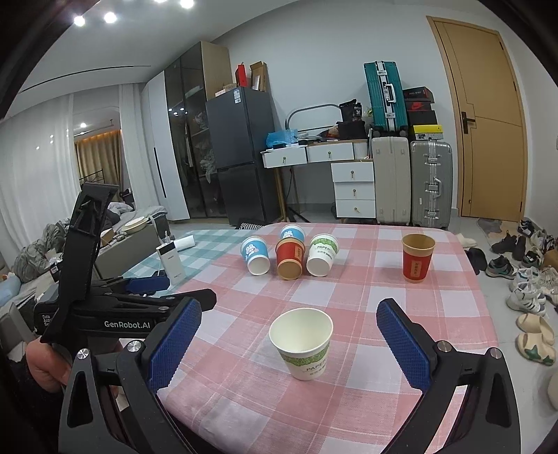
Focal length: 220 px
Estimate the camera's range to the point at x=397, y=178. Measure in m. 1.499 m
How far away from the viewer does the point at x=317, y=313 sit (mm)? 262 mm
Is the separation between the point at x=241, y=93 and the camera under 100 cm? nope
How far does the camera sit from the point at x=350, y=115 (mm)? 1487 mm
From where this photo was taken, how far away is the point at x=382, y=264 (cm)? 47.5 cm
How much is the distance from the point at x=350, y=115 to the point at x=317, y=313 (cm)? 173.0 cm
